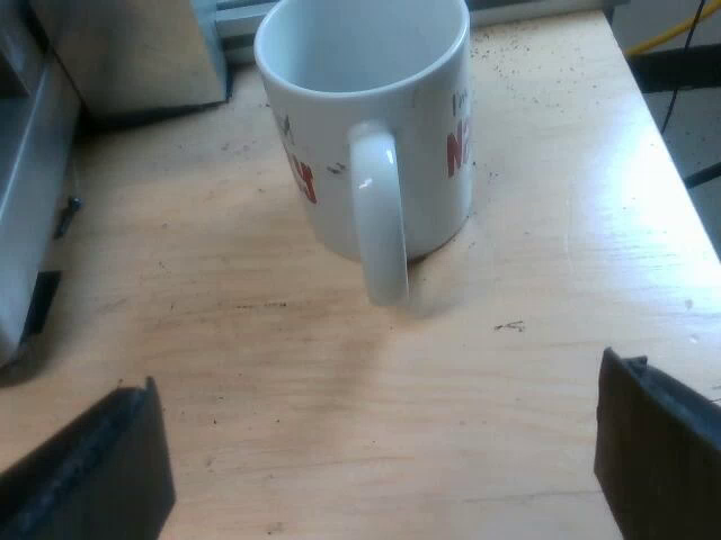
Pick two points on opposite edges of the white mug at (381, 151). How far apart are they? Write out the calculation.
Actual size: about 7.6 cm
Endpoints: (286, 153), (470, 150)
Size in the image = sqrt((470 - 286)^2 + (153 - 150)^2) = 184 px
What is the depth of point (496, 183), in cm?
32.8
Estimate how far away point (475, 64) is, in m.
0.383
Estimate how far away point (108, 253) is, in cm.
33.5
